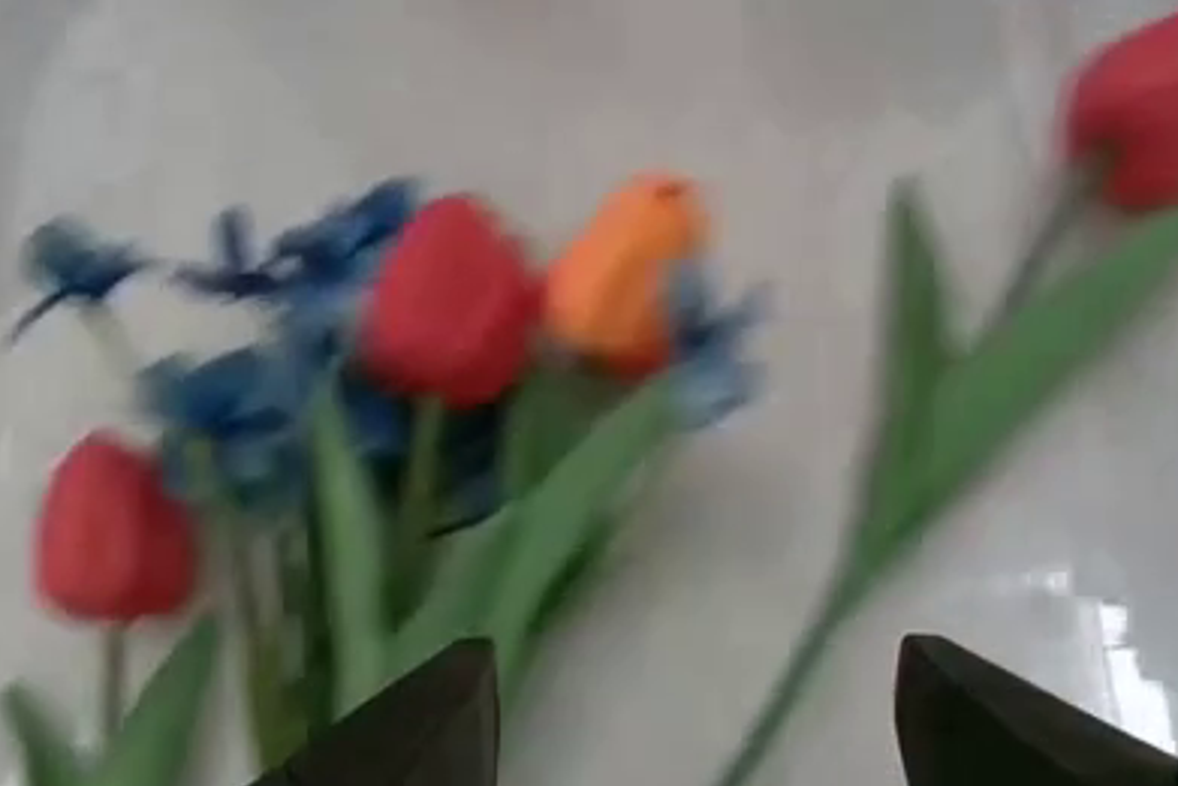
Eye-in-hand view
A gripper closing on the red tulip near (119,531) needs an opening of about 3.5 cm.
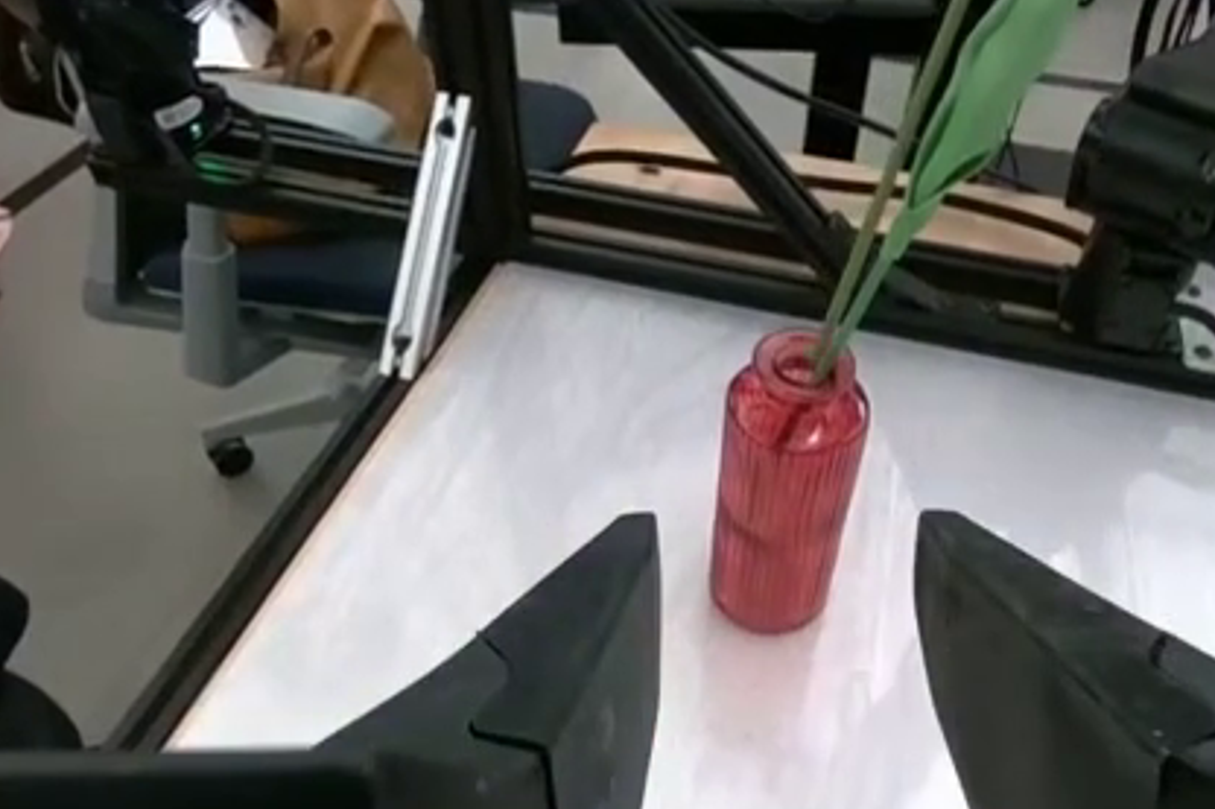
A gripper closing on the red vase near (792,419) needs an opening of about 4.9 cm.
